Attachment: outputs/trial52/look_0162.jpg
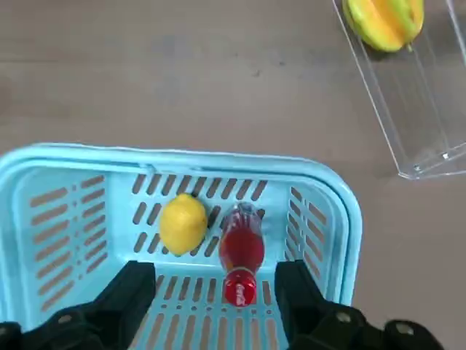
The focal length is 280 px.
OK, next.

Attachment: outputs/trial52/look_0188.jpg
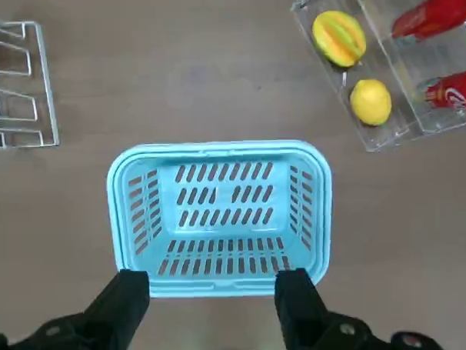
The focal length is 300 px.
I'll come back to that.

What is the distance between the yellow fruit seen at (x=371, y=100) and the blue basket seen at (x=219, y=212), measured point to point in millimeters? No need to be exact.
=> 351 mm
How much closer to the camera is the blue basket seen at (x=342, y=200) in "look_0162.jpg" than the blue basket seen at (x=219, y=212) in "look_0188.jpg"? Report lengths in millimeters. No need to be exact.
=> 384 mm
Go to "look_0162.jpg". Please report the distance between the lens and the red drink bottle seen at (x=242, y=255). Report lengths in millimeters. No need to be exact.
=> 277 mm
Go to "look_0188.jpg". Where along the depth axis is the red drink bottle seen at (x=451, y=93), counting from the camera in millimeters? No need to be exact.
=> 408 mm
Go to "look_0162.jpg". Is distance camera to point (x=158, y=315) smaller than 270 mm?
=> no
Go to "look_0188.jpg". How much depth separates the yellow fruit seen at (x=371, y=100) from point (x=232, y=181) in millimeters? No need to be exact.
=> 88 mm
